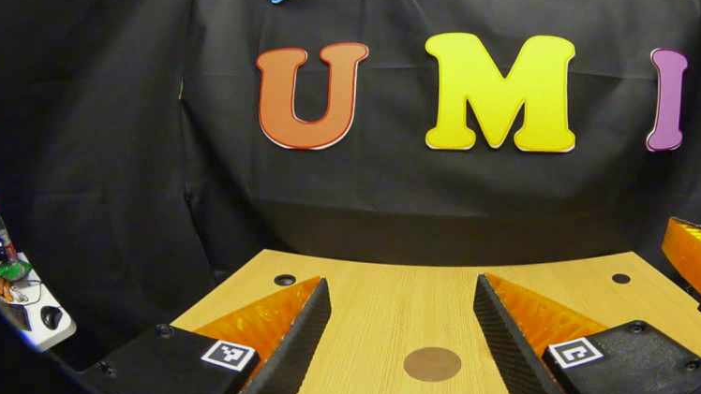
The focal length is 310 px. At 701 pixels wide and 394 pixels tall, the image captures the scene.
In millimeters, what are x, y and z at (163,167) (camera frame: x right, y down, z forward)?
(-505, -63, 678)

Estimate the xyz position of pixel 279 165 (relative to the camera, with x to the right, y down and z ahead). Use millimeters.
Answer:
(-182, -87, 742)

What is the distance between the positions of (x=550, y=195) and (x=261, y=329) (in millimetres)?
703

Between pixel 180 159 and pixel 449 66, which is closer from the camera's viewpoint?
pixel 449 66

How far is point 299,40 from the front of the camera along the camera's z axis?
2.264ft

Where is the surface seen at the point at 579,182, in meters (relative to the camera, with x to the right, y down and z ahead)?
(0.547, -0.022, 0.563)

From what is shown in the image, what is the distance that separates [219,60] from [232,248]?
1.956 feet

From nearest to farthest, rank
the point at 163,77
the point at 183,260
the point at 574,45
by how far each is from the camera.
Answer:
the point at 574,45 → the point at 163,77 → the point at 183,260

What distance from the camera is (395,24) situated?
617 millimetres

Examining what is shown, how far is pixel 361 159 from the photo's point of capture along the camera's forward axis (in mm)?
699

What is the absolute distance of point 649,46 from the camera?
0.380 m

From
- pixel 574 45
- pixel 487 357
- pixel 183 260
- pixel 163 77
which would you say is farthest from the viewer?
pixel 183 260

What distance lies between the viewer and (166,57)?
62.1 centimetres

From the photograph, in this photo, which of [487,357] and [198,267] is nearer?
[487,357]

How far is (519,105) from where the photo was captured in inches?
22.28

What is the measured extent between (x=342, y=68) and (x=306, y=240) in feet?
1.664

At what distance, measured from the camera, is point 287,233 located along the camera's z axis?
0.783 meters

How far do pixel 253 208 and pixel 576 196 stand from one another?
2.737 ft

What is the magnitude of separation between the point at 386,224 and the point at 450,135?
282 millimetres

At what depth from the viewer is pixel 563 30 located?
47.8 centimetres

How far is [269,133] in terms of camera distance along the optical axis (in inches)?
28.91

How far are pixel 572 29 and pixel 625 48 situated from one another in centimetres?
18.0

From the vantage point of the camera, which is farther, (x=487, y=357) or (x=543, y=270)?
(x=543, y=270)
